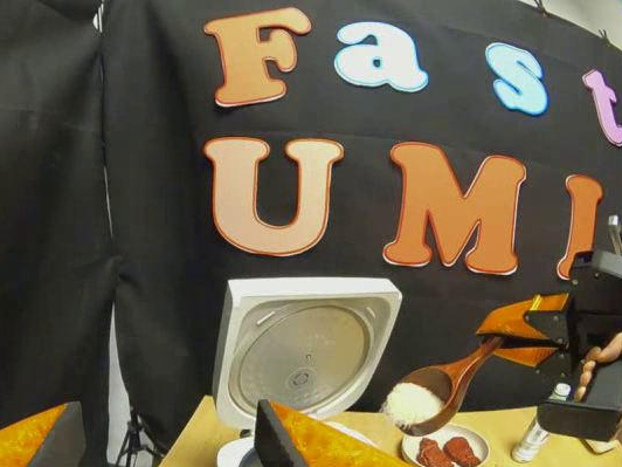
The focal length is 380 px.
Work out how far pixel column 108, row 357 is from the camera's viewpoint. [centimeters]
approx. 89.7 cm
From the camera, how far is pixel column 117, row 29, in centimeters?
approx. 82.4 cm
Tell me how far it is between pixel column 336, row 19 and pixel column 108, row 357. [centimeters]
approx. 122.2 cm
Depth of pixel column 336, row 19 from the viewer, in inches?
approx. 32.1 in
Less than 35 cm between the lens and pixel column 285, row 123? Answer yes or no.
no
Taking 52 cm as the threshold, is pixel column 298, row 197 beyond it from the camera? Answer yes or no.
yes
